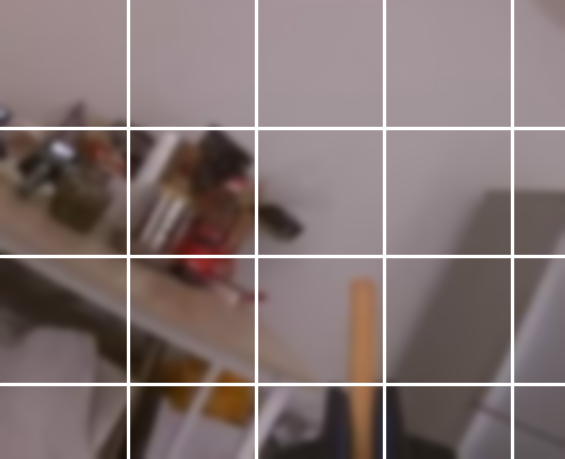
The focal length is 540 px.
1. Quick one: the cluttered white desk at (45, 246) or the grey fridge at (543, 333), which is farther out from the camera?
The grey fridge.
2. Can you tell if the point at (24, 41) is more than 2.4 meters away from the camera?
Nope.
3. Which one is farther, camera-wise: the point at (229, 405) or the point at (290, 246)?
The point at (290, 246).
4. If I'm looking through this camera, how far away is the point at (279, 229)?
Around 1.96 meters.
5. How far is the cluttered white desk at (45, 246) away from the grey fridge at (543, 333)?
Around 1.67 meters.
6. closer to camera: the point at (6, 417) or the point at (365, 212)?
The point at (6, 417).
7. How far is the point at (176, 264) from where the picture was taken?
Around 1.23 meters.
